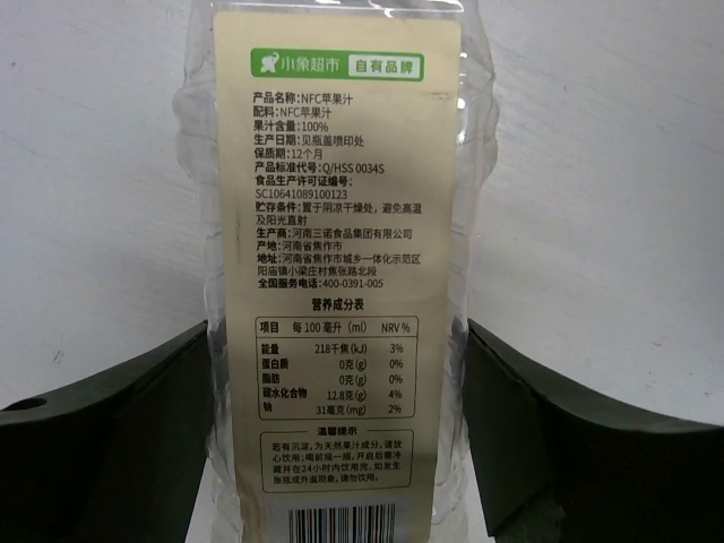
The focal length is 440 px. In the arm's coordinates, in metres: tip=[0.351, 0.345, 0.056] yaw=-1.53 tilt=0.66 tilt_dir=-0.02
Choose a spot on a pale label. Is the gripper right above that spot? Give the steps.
Pale label: pixel (337, 106)
Spot straight below the gripper: (343, 327)
Gap right in the image: about 0.000 m
Gap up in the image: about 0.064 m
Image right, in the arm's axes = (cos(yaw), sin(yaw)) = (cos(-1.53), sin(-1.53)) = (0.041, -0.999)
Image up, in the arm's axes = (-sin(yaw), cos(yaw)) = (0.999, 0.041)
Move = gap right * image right + gap up * image up = 0.000 * (0.041, -0.999) + 0.064 * (0.999, 0.041) = (0.064, 0.003) m
New position = tip + move = (0.351, 0.345) + (0.064, 0.003) = (0.415, 0.348) m
Distance to move = sqrt(0.064^2 + 0.003^2) = 0.064 m
Lined up (within 0.02 m)? 0.064 >= 0.02, so no
